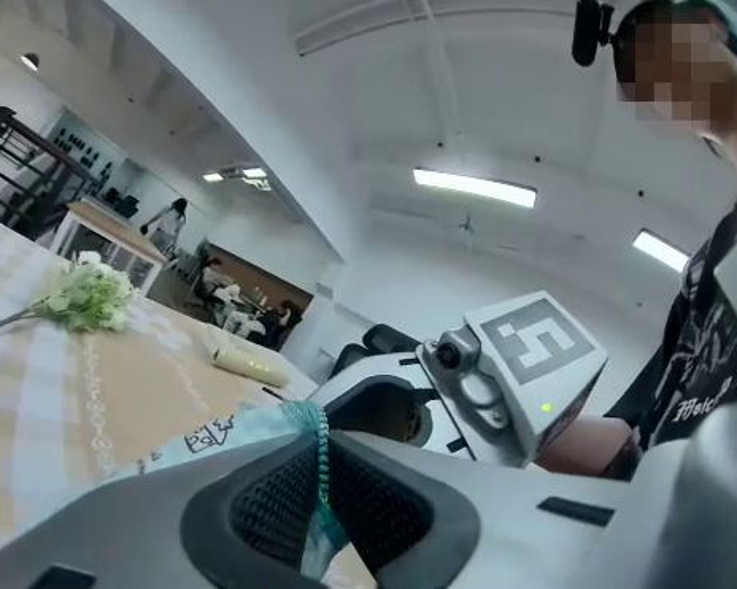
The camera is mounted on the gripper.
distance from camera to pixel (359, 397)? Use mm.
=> 161 millimetres
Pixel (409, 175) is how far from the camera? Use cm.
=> 334.6 centimetres
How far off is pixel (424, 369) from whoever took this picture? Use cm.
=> 17.2 centimetres
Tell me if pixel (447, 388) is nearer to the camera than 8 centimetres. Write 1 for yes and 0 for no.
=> 0
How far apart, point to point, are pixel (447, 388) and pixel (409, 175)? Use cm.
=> 368.7 centimetres
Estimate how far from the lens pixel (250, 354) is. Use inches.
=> 21.1 inches
